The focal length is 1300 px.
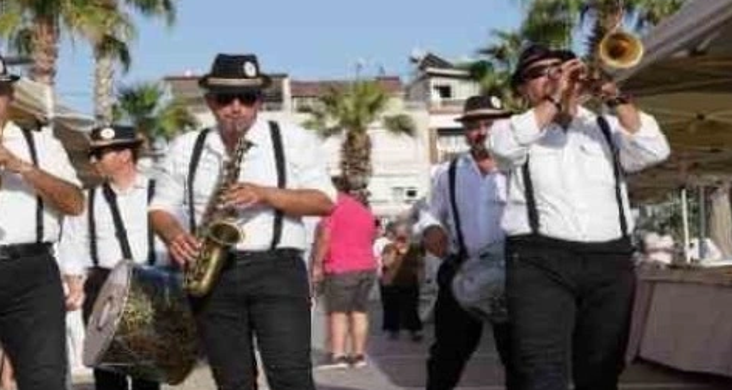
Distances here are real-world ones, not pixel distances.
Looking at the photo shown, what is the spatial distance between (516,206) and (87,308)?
272 cm

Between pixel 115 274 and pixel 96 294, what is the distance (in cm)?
83

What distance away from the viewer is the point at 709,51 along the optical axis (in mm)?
7113

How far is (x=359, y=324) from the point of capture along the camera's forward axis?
11953 millimetres

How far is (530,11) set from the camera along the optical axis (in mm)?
30680

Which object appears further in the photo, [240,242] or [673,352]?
[673,352]

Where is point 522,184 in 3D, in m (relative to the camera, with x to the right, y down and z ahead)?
(0.60, -0.04, 5.03)

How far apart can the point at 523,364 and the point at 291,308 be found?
938mm

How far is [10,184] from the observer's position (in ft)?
16.4

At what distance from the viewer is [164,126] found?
4329cm

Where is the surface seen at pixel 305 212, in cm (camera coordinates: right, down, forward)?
(-24, 7, 508)

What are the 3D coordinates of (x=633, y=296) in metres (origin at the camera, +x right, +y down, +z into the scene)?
(1.05, 0.40, 5.13)

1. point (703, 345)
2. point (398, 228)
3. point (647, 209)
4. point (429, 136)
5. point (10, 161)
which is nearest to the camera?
point (10, 161)

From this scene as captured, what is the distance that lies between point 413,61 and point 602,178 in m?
66.2

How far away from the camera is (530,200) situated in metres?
5.00

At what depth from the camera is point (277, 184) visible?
5155mm

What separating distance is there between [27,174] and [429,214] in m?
2.54

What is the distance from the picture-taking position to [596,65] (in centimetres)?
476

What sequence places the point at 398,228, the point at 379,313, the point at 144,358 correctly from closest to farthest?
the point at 144,358 < the point at 398,228 < the point at 379,313

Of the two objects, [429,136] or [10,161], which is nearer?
[10,161]

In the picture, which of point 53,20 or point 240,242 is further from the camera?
point 53,20

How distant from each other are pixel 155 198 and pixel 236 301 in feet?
1.97

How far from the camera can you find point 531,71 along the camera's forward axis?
485cm
